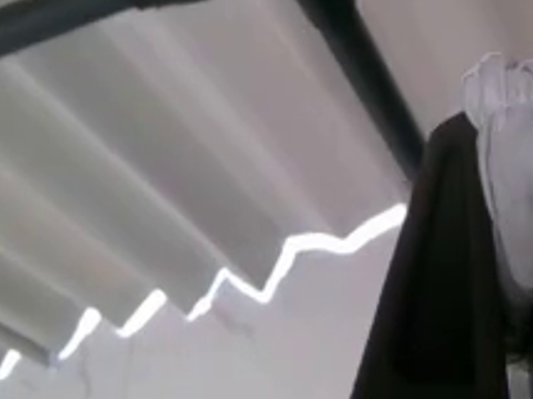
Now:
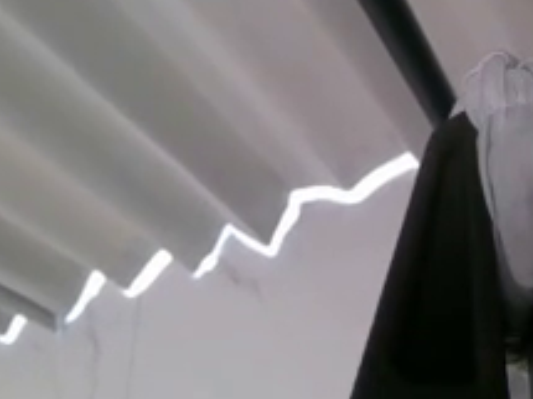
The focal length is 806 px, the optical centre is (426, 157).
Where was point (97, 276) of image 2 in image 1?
[93, 314]
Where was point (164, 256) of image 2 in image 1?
[159, 297]
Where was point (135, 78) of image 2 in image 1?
[140, 128]
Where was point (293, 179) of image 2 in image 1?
[289, 227]
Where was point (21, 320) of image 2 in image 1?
[14, 356]
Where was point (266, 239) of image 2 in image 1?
[260, 284]
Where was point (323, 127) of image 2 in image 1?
[320, 179]
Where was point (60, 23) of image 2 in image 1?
[72, 76]
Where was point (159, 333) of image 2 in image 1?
[151, 374]
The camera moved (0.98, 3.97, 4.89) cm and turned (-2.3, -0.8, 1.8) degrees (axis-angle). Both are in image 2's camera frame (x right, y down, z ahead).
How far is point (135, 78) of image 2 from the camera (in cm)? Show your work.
Match in image 1: (140, 128)
Lens distortion: small
With the camera's turn undone = (140, 128) rotated by (2.3, 0.8, -1.8) degrees = (151, 105)
Shift in y = 105 - 78 = 27 px
Pixels from centre = 105 - 157 = -52 px
Depth = (focal length · move down - pixels from centre · move ahead) / shift = (806 · 3.97 - (-52) · 4.89) / 27 = (3199.82 - (-254.28)) / 27 = 3454.1 / 27 = 127.9 cm
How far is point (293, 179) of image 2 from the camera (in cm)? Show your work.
Match in image 1: (289, 227)
Lens distortion: small
With the camera's turn undone = (289, 227) rotated by (2.3, 0.8, -1.8) degrees = (303, 198)
Shift in y = 198 - 179 = 19 px
Pixels from centre = 198 - 157 = 41 px
Depth = (focal length · move down - pixels from centre · move ahead) / shift = (806 · 3.97 - 41 · 4.89) / 19 = (3199.82 - 200.49) / 19 = 2999.33 / 19 = 157.9 cm
